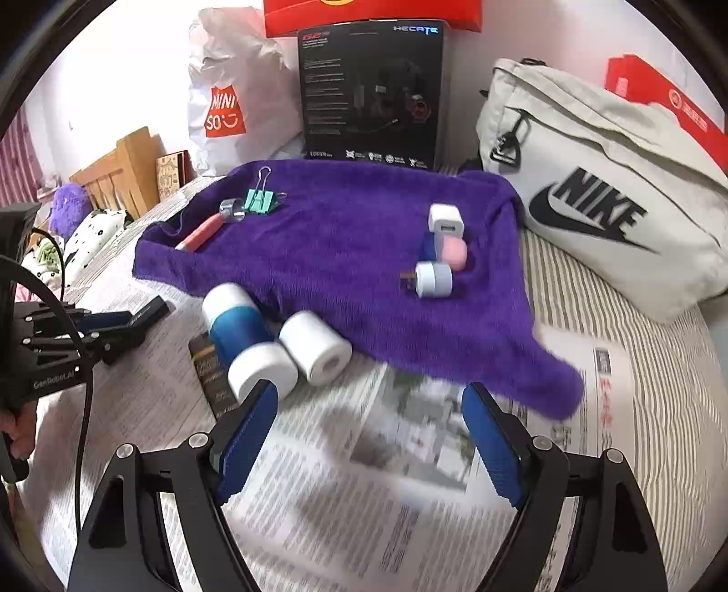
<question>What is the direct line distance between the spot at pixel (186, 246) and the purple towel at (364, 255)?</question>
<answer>0.175 m</answer>
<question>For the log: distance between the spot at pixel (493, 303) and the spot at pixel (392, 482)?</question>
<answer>0.123 m</answer>
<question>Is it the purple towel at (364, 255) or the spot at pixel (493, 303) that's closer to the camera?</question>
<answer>the spot at pixel (493, 303)</answer>
